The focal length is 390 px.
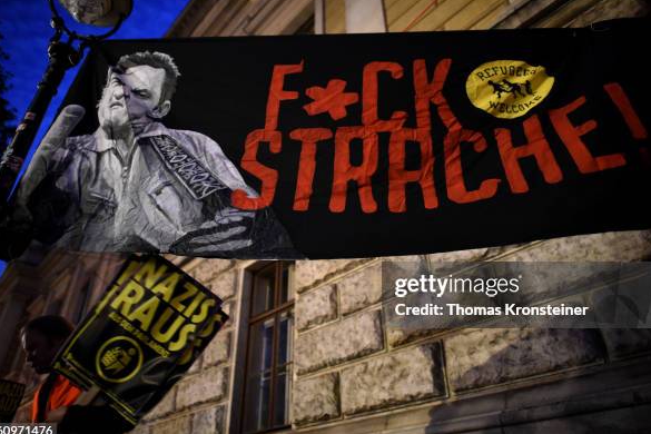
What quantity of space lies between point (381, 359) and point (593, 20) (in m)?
3.03

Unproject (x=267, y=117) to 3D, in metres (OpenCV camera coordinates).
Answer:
(-0.32, -0.55, 2.17)

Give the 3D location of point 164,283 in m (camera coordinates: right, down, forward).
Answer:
(-1.15, 0.47, 2.78)

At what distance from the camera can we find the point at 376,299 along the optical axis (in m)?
3.40

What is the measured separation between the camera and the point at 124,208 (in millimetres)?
2084

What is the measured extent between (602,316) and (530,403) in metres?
0.65

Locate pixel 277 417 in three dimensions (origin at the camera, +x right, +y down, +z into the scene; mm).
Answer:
(-482, 2017, 3943)

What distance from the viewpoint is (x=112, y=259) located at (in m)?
10.4

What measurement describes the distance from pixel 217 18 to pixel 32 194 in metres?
7.68

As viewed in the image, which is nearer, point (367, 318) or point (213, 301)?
point (213, 301)

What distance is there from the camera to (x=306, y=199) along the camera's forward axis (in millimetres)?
1847

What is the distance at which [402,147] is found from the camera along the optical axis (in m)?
1.90

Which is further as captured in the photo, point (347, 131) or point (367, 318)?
point (367, 318)

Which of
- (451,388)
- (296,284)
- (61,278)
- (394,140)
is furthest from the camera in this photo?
(61,278)

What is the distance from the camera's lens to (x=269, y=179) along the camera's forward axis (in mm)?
1949

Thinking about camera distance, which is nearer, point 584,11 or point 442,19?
point 584,11

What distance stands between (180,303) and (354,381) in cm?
152

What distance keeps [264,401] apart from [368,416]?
1647 millimetres

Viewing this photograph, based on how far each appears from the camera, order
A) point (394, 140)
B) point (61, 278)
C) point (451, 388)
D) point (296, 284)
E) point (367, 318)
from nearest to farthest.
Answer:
point (394, 140)
point (451, 388)
point (367, 318)
point (296, 284)
point (61, 278)

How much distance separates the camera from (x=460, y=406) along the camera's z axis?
254 centimetres

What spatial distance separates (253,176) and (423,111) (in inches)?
35.8

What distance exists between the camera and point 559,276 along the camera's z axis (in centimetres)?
254

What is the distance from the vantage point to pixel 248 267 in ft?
16.7
